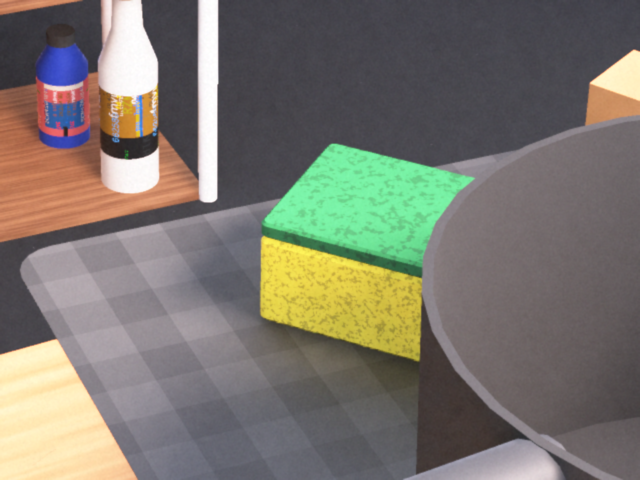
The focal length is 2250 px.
### Of the two, the surface at <296, 203> and the surface at <20, 105>, which is closest to the camera?
The surface at <296, 203>.

### Is the surface at <577, 100> or the surface at <627, 286> the nearer one?
The surface at <627, 286>.

### Camera distance of the surface at <284, 211>?
76.3 cm.

### distance from camera to the surface at <67, 284>?
79.4 cm.

### Can you tell how far the surface at <424, 177> is from the camera?
78.4 cm.

### Please compute the straight-line distance between the surface at <627, 286> and the surface at <296, 203>.
12.6 cm.

